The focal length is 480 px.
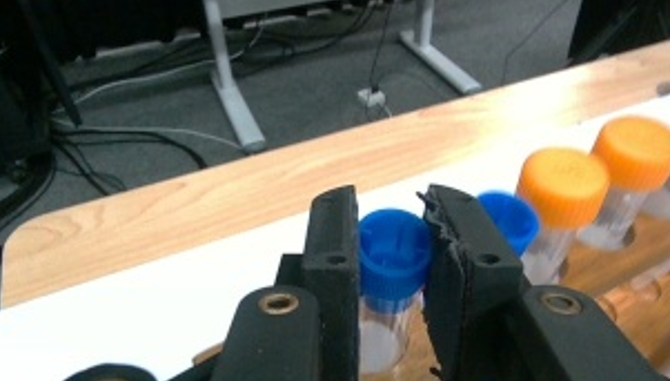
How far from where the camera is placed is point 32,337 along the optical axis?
0.229m

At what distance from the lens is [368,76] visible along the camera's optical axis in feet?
5.546

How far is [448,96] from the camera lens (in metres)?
1.576

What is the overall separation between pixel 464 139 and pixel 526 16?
195.1 centimetres

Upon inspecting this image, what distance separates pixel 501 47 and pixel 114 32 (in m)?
1.456

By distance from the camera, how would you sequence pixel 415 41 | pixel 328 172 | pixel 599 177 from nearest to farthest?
1. pixel 599 177
2. pixel 328 172
3. pixel 415 41

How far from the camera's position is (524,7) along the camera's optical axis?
2142mm

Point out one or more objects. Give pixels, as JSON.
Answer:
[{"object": "blue-capped tube", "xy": [390, 268]}]

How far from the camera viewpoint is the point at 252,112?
1543 mm

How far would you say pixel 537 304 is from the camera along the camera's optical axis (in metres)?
0.068

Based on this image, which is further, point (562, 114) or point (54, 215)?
point (562, 114)

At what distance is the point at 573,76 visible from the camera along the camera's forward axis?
1.487 feet

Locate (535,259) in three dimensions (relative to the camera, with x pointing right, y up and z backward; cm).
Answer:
(5.2, -1.8, -12.4)

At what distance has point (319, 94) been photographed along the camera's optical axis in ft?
5.290

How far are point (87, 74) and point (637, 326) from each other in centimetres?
189.8

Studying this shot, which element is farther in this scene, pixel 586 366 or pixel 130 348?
pixel 130 348

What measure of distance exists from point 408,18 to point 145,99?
1.117 m

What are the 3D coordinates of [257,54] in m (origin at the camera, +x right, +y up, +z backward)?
(-0.290, 0.507, -1.835)
